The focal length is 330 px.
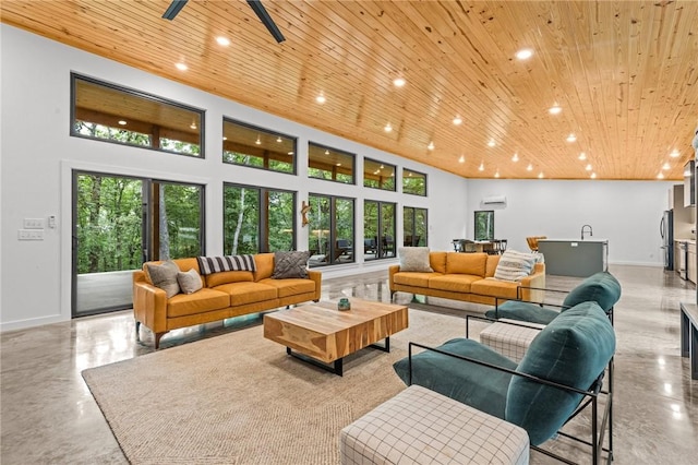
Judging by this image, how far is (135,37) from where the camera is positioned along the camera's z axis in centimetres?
408

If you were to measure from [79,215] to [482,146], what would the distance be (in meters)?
8.43

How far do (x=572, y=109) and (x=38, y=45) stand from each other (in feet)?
25.5

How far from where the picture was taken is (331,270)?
8219mm

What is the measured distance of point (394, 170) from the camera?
33.9 feet

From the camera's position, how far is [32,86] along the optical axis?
4.18 m

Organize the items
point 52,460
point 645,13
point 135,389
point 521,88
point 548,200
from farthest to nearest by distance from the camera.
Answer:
point 548,200 → point 521,88 → point 645,13 → point 135,389 → point 52,460

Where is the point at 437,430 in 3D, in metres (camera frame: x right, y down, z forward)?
(0.34, 0.77, 1.28)

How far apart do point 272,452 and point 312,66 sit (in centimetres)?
445

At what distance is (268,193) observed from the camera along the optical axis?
277 inches

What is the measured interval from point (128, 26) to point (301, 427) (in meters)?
4.59

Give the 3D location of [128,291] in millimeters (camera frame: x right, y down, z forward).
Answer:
(-3537, 952, 5312)

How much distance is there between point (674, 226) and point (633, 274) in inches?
73.0

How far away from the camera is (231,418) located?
2170mm

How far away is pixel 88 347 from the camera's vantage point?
11.3ft

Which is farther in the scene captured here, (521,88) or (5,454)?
(521,88)

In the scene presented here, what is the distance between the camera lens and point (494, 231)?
13.8 metres

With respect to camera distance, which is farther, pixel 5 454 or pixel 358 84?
pixel 358 84

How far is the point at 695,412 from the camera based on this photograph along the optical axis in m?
2.22

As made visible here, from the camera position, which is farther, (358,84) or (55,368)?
(358,84)

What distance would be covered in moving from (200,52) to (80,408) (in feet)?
13.6

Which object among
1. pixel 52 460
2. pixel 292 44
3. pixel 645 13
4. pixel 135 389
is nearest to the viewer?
pixel 52 460

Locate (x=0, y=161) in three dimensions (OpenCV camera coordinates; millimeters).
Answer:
(-4167, -854, 3967)
